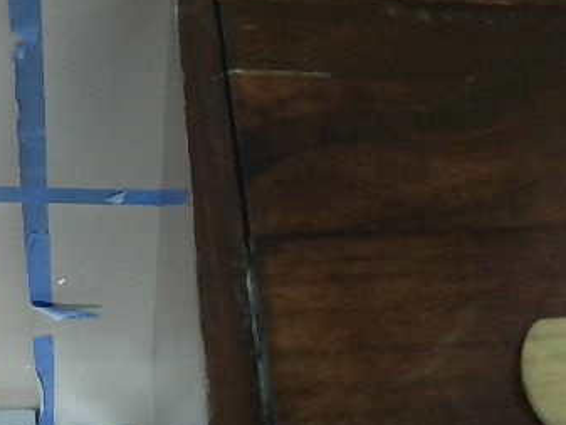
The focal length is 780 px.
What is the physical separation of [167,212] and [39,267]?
83mm

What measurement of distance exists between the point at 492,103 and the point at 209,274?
0.102m

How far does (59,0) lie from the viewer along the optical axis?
0.254 meters

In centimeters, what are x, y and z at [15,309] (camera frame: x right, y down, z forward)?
(-12.9, 4.7, 38.4)

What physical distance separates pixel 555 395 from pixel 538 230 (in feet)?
0.147

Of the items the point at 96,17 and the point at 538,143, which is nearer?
the point at 538,143

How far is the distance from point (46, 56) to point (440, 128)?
141 mm

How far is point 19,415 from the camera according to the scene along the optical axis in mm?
458

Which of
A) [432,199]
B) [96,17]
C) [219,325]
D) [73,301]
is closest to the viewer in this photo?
[219,325]

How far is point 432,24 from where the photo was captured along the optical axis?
24.5 cm

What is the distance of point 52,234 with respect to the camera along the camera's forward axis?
0.344m

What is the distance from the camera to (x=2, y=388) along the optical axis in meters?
0.440

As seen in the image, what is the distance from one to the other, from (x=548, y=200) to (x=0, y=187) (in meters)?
0.217

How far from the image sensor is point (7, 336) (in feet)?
1.315

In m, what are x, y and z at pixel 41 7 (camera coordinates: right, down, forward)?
(-0.079, -0.067, 0.255)

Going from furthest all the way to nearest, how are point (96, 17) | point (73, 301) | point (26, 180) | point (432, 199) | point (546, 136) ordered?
point (73, 301) → point (26, 180) → point (96, 17) → point (546, 136) → point (432, 199)

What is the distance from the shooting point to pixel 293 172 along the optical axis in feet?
0.644

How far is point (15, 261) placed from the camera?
13.99 inches

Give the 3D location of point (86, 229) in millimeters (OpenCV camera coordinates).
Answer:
(-86, 7, 344)

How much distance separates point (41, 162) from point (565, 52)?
19.9 centimetres

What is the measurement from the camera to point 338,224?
0.615ft

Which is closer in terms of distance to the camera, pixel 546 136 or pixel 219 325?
pixel 219 325
